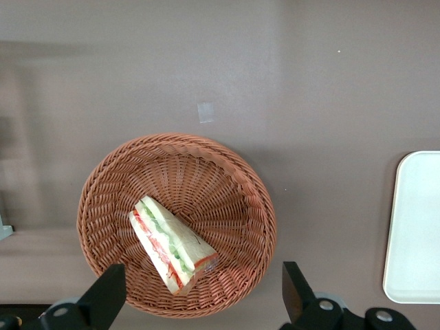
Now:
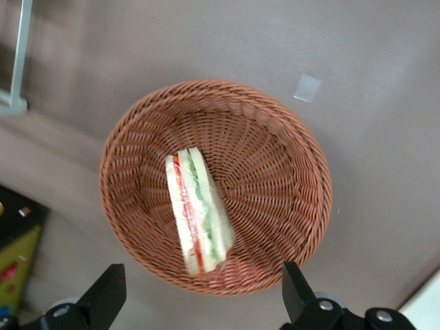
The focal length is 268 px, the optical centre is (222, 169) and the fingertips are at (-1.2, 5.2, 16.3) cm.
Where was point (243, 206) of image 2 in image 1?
[208, 223]
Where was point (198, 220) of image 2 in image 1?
[164, 248]
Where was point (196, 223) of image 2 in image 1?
[164, 251]
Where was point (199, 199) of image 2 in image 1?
[161, 232]
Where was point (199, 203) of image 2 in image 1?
[161, 236]
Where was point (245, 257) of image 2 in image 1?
[233, 265]
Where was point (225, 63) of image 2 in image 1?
[140, 124]
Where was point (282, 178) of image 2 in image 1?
[224, 186]
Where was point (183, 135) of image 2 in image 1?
[135, 191]
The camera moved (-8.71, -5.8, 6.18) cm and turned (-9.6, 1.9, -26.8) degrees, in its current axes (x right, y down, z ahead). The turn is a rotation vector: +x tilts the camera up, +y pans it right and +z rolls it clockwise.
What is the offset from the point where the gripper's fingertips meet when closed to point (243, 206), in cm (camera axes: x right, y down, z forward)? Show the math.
Same point in image 1: (208, 223)
Lens distortion: small
With the camera's turn undone = (208, 223) rotated by (9.6, -1.9, 26.8) degrees = (187, 165)
Shift in x = 187 - 243 = -56 px
Pixels from centre = 187 - 222 = -35 px
Depth = (focal length * move right - pixels from centre * move ahead) / shift = (268 * (-8.71) - (-35) * 6.18) / (-56) = (-2334.28 - (-216.3)) / (-56) = -2117.98 / (-56) = 37.8 cm
Right of the camera: about 3.1 cm
Down from the camera: about 5.3 cm
Offset = (right, down, depth) - fingertips = (3.1, 5.3, 37.8) - (-1.2, 5.2, 16.3) = (4.3, 0.1, 21.5) cm
Would closing now pinch that exact spot? no
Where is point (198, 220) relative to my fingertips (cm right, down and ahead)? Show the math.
Same point in image 1: (164, 248)
Lens distortion: small
With the camera's turn undone = (164, 248) rotated by (9.6, -1.9, 26.8) degrees = (138, 168)
Shift in x = 138 - 198 = -60 px
Pixels from centre = 138 - 222 = -84 px
Depth = (focal length * move right - pixels from centre * move ahead) / shift = (268 * (-8.71) - (-84) * 6.18) / (-60) = (-2334.28 - (-519.12)) / (-60) = -1815.16 / (-60) = 30.3 cm
Right of the camera = (x - centre x) * depth / focal length = (198 - 222) * 30.3 / 268 = -2.7 cm
Down from the camera = (y - centre y) * depth / focal length = (220 - 169) * 30.3 / 268 = 5.8 cm
Offset = (right, down, depth) - fingertips = (-2.7, 5.8, 30.3) - (-1.2, 5.2, 16.3) = (-1.5, 0.6, 14.0) cm
Would closing now pinch that exact spot? no
